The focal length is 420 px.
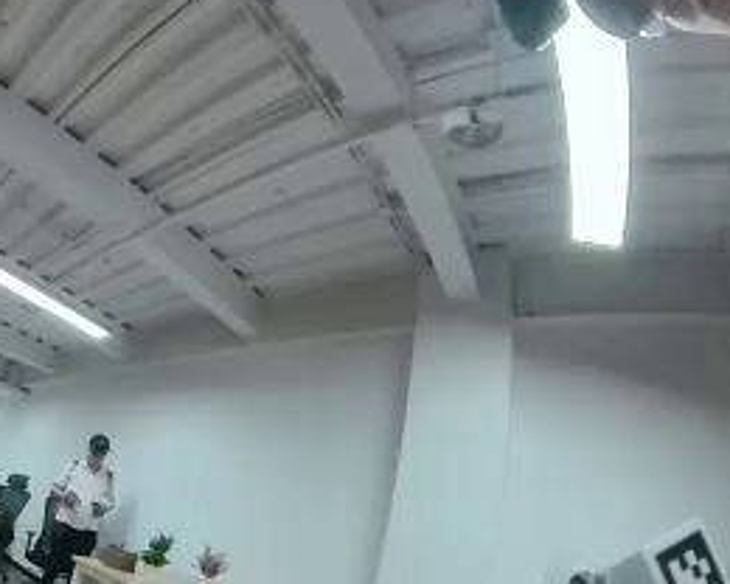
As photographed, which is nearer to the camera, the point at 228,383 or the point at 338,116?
the point at 338,116

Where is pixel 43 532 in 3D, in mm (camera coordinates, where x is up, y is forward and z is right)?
(-2002, 2554, -2727)

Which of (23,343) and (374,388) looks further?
(23,343)

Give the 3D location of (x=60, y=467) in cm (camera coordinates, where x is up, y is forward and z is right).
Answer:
(-174.0, 346.8, -318.4)

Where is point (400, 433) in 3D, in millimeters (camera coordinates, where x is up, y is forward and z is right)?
(-835, 2629, 245)

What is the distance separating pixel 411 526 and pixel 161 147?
2.468 m

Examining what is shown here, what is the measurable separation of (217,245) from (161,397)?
5.020ft

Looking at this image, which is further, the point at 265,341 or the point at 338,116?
the point at 265,341

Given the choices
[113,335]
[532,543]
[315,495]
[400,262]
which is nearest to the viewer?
[532,543]

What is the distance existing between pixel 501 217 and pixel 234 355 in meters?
2.164

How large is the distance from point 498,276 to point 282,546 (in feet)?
6.958

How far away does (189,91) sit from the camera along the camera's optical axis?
2091 millimetres

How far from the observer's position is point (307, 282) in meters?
3.402

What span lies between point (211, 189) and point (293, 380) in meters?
1.428

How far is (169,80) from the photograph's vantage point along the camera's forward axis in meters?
2.020

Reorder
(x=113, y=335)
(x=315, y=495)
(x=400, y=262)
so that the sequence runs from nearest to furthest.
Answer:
(x=315, y=495) < (x=400, y=262) < (x=113, y=335)

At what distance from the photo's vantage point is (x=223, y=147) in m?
2.371

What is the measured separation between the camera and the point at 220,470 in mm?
2852

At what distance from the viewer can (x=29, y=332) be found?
429.9 centimetres

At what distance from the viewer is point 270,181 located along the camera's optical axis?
2596mm

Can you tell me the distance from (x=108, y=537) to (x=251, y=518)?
155.0 centimetres

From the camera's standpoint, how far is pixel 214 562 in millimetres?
2114

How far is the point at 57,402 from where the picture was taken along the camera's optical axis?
409.6 cm
